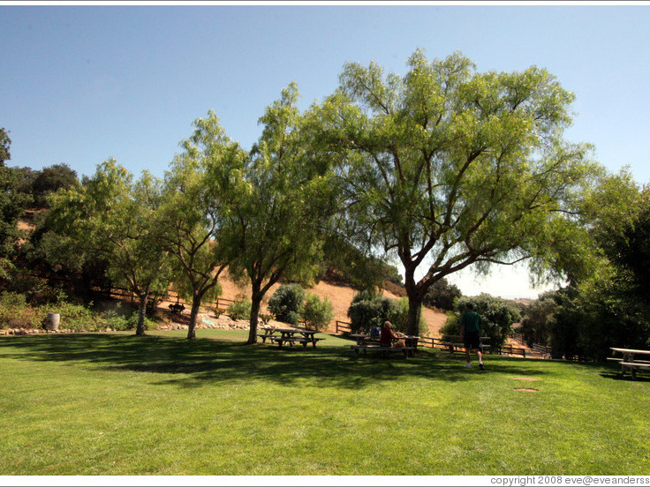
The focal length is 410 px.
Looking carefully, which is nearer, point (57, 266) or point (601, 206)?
point (601, 206)

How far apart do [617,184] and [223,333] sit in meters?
23.3

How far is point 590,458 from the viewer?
4.28 meters

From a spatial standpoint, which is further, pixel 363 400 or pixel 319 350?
pixel 319 350

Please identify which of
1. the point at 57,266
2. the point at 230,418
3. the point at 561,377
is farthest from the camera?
the point at 57,266

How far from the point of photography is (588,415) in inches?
234

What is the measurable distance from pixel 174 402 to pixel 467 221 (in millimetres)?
11121

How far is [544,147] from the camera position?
50.0 ft

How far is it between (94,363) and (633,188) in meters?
18.8

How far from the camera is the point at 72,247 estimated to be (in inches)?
920

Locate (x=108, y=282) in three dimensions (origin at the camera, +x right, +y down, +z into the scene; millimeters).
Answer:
(-18402, 3335, 34738)

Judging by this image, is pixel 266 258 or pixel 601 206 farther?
pixel 266 258

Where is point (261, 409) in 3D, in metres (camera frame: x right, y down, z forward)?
(-0.99, 2.61, 6.37)

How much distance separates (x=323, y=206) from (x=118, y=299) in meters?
27.5

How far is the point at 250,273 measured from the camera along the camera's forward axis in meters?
18.5

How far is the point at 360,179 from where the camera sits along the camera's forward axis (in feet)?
50.8

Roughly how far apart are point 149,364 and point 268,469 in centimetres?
950

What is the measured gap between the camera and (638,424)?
18.1 ft

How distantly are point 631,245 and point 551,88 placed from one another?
643cm

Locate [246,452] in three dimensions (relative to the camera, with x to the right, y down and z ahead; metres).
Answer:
(-0.86, 2.31, 4.49)

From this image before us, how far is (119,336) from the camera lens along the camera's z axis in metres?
23.0

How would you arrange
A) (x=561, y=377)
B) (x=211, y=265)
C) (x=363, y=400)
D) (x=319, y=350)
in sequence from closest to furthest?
(x=363, y=400) → (x=561, y=377) → (x=319, y=350) → (x=211, y=265)

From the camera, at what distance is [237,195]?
58.5 feet
